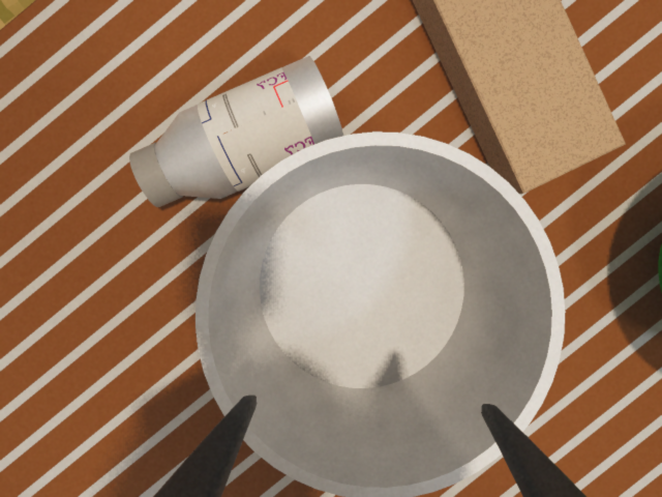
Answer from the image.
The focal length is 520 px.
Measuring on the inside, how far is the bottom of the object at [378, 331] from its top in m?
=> 0.098 metres
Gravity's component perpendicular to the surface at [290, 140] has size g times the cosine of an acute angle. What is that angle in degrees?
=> 36 deg
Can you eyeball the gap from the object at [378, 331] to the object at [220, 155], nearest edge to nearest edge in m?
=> 0.009 metres
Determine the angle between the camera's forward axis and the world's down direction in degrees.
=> 2 deg
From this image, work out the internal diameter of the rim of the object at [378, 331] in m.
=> 0.125 metres
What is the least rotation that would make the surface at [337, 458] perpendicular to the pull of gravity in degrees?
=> 89 deg
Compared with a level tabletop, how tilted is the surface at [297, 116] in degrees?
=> 14 deg
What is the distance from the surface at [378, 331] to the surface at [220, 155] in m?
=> 0.126 metres
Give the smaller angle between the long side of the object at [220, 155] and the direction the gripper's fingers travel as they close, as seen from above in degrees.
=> 25 deg
